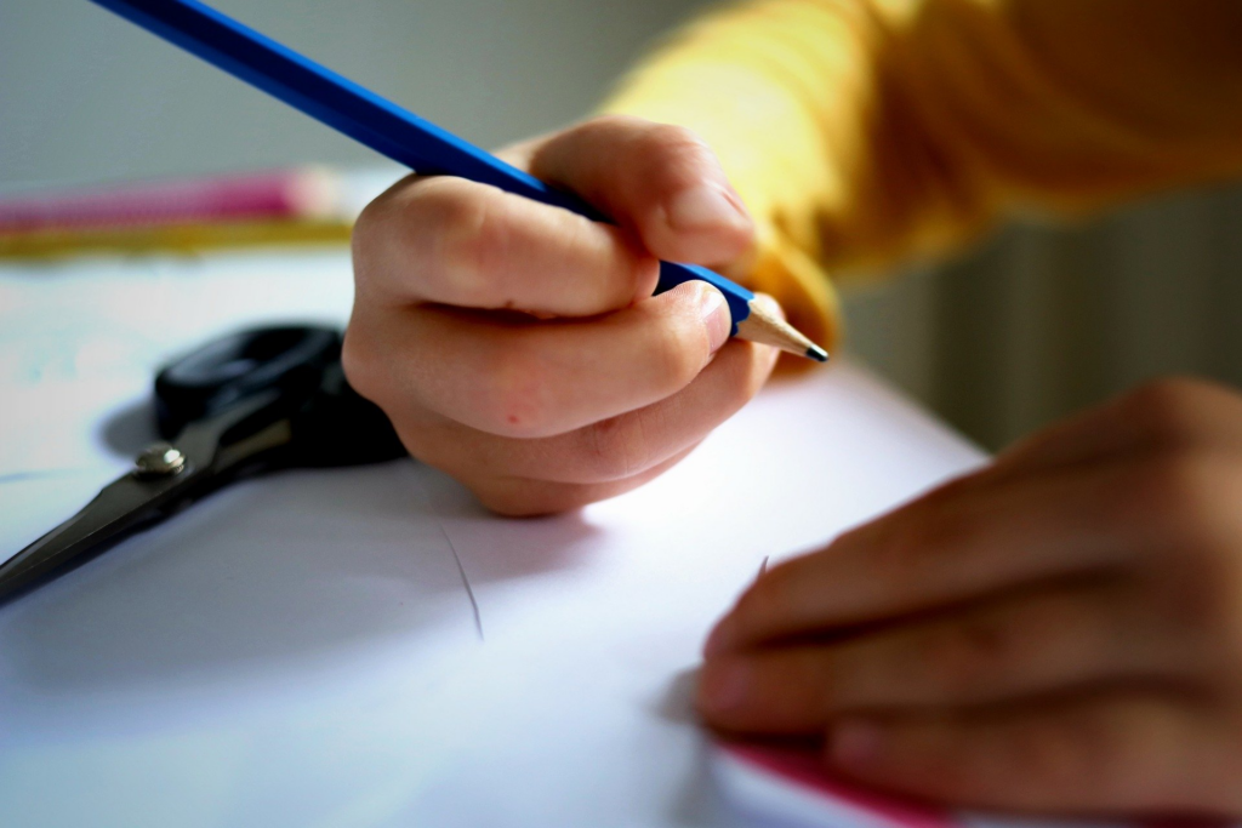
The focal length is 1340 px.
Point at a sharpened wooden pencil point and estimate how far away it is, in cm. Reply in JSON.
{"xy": [778, 332], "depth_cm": 20.6}
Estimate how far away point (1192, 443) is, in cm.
15.6
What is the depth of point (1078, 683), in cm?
15.4
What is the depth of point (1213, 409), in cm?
15.9
